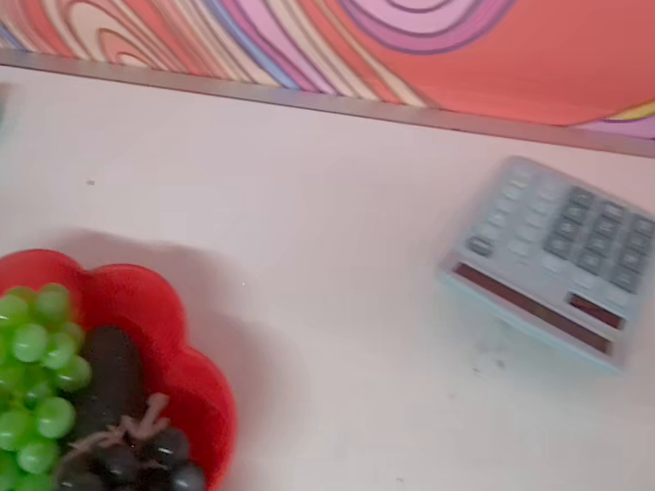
point (431, 466) depth value: 351 mm
shallower of point (248, 378) and point (215, 30): Point (248, 378)
point (239, 187) depth value: 460 mm
